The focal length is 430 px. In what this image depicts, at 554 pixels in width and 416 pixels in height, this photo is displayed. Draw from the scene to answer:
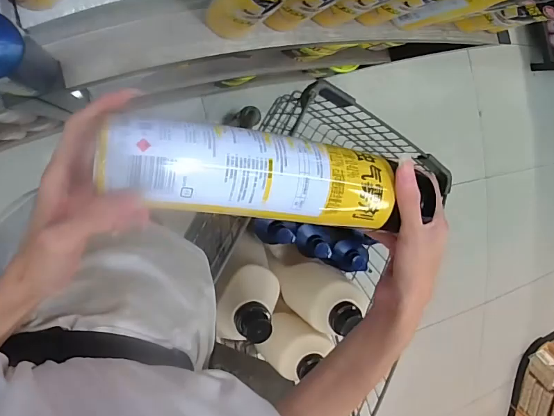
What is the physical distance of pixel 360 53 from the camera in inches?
38.55

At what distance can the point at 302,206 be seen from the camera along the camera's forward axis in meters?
0.318

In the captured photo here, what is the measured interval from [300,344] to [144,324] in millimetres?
457

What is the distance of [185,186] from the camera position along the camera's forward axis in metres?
0.279

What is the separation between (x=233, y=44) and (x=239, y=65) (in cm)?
40.5

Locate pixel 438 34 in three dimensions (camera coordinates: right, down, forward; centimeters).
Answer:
(28.0, -28.7, 63.2)

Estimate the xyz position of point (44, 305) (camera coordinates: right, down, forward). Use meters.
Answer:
(-0.213, 0.087, 0.345)

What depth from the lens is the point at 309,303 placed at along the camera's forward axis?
30.89 inches

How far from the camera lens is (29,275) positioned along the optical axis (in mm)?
264

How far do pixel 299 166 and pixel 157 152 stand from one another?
0.102m

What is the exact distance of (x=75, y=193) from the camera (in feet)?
0.904

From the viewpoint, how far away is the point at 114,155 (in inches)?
10.15

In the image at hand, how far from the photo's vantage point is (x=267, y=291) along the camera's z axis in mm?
748

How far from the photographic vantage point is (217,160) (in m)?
0.285

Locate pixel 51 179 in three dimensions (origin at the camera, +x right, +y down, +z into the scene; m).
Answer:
(-0.153, -0.024, 0.266)
